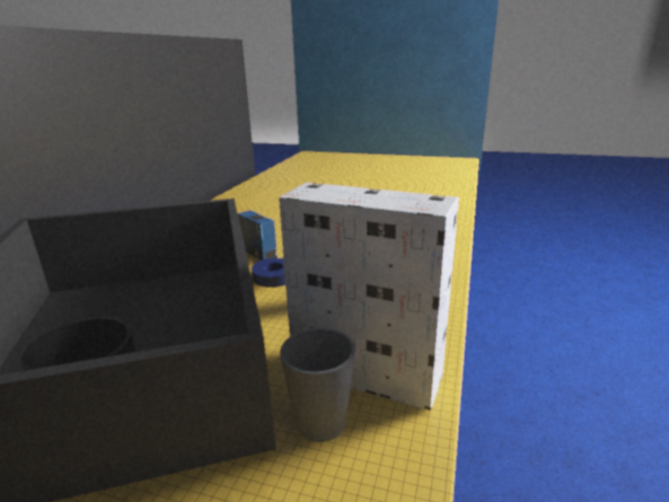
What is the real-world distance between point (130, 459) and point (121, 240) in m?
0.396

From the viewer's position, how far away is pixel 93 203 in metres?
1.030

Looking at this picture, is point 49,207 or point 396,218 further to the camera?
point 49,207

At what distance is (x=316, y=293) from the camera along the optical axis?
438 millimetres

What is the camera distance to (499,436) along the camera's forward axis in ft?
3.873

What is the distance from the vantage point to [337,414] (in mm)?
394

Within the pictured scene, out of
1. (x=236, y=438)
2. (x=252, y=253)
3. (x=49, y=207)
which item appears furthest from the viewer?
(x=49, y=207)

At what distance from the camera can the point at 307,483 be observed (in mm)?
366

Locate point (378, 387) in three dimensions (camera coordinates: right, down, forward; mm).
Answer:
(45, 140, 452)

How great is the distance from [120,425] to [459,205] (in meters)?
0.850

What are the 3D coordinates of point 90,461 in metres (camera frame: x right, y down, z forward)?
(-0.193, 0.167, 0.352)

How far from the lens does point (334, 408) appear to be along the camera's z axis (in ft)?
1.271

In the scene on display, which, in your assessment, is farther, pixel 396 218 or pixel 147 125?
pixel 147 125

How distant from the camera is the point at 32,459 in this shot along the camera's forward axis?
0.338 m

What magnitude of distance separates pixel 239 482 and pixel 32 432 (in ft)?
0.528

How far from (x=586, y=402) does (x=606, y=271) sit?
988 millimetres

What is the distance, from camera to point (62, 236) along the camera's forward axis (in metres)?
0.650

